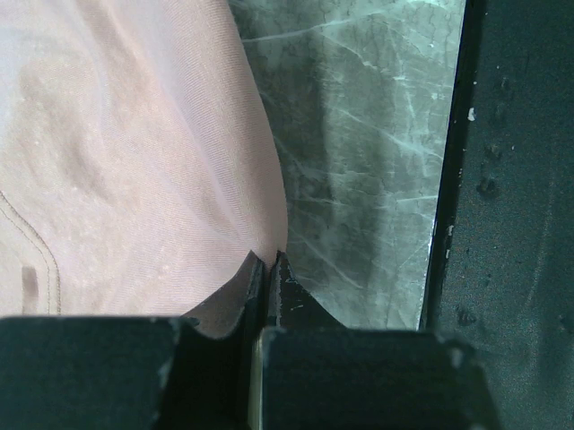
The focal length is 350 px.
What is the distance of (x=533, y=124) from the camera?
0.482 feet

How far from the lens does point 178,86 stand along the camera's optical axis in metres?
0.166

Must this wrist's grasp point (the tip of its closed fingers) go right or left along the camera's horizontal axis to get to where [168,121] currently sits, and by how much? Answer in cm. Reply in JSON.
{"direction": "left", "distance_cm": 5.5}

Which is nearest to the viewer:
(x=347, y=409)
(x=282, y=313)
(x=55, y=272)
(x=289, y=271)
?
(x=347, y=409)

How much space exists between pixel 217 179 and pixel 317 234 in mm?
57

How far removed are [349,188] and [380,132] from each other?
3.1 centimetres

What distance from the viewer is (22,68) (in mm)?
197

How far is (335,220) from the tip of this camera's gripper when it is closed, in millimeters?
45

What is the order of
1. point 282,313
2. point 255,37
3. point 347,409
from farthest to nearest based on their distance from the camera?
1. point 255,37
2. point 282,313
3. point 347,409

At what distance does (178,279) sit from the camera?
19.8 centimetres

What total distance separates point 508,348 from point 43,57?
0.925ft

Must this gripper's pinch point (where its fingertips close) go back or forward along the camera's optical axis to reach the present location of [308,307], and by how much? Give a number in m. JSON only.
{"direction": "back", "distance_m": 0.063}

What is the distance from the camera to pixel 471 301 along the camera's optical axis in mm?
161

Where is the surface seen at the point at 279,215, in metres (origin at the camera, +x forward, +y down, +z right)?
(0.160, -0.001, -0.003)

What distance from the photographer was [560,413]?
6.05 inches

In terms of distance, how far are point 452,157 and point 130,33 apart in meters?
0.172

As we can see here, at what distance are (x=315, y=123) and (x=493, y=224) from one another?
95mm

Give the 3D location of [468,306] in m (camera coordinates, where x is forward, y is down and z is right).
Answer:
(0.162, 0.042, 0.085)

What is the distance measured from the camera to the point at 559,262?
14.8 centimetres

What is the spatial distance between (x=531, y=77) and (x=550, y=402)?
142 millimetres

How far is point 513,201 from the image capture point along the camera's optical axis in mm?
152

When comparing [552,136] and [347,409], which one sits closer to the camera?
[347,409]

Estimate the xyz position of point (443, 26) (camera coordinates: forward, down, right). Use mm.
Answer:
(154, -85, 70)

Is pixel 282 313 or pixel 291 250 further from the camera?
pixel 291 250

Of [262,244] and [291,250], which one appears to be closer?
[262,244]

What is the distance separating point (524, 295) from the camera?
154mm

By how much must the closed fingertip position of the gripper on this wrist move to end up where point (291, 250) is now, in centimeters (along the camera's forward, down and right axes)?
(3.7, 0.0, 0.9)
